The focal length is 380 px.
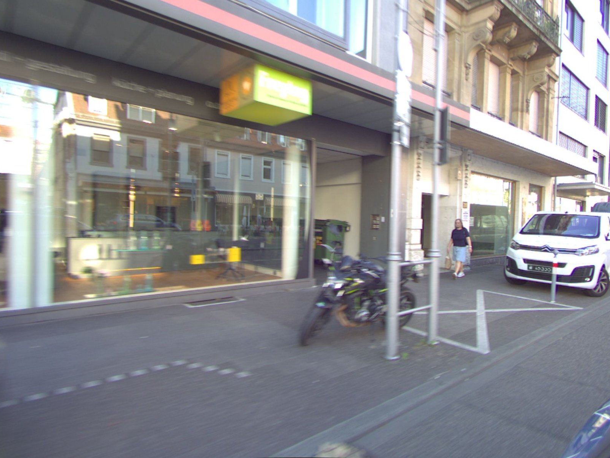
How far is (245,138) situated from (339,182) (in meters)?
3.64

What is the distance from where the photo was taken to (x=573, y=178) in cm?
1953

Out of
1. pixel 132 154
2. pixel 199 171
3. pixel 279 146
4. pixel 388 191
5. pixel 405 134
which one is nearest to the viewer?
pixel 405 134

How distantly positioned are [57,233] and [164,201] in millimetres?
2762

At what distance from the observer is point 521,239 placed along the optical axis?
9077mm

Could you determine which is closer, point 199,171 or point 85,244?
point 85,244

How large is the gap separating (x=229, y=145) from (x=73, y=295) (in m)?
4.81

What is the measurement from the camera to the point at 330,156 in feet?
34.7

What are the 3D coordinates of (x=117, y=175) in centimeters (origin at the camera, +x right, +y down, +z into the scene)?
(-503, -138, 1010)

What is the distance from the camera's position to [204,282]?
7522 millimetres

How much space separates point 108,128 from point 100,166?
3184 millimetres

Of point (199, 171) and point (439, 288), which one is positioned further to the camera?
point (199, 171)

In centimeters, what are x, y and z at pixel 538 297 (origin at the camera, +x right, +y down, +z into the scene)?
(474, 134, 773)

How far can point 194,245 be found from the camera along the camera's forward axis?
30.6 feet

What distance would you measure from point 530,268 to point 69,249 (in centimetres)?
985

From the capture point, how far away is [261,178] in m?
14.0

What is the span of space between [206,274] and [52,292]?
9.78 feet

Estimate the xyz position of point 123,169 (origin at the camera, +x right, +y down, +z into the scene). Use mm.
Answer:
(-5151, -1621, 10692)

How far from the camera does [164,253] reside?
27.9 feet

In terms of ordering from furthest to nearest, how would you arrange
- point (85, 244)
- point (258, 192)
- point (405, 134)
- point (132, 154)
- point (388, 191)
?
point (258, 192), point (132, 154), point (388, 191), point (85, 244), point (405, 134)

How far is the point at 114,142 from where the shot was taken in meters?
9.06

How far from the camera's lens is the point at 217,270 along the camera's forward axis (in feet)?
29.7

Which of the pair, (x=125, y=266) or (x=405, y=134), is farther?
(x=125, y=266)
